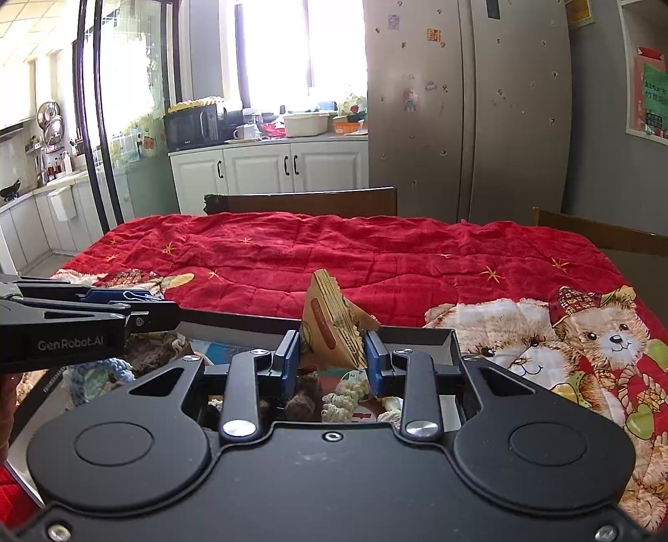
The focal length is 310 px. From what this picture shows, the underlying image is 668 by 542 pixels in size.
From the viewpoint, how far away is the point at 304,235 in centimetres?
46.2

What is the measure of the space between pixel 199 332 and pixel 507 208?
132.7cm

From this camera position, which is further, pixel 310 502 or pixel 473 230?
pixel 473 230

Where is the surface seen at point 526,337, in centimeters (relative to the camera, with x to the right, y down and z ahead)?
(18.4, 7.1, 24.6)

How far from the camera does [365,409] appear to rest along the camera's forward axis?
19.4cm

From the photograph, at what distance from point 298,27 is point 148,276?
6.937 feet

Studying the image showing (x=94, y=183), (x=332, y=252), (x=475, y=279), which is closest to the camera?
(x=475, y=279)

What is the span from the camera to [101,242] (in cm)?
50.4

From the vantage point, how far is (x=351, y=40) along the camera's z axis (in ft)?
5.498

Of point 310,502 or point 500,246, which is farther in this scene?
point 500,246

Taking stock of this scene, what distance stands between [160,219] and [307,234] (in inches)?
12.87

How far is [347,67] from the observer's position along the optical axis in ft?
5.833

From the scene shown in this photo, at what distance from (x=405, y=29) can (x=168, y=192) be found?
1.889 m

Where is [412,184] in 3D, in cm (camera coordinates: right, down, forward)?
(34.3, -33.3, 126.7)

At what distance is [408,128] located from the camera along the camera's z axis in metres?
1.160

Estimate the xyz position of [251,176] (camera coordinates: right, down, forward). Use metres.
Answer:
(-0.491, -0.519, 1.794)

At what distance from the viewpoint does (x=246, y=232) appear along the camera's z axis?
48.4 cm

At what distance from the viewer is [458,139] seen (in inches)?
44.56

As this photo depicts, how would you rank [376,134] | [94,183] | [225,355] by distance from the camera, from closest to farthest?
1. [225,355]
2. [376,134]
3. [94,183]

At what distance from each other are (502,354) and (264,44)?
237.9cm

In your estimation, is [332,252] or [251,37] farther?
[251,37]

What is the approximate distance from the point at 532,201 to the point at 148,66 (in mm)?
2524

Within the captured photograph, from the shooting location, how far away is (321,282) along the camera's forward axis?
14.6cm
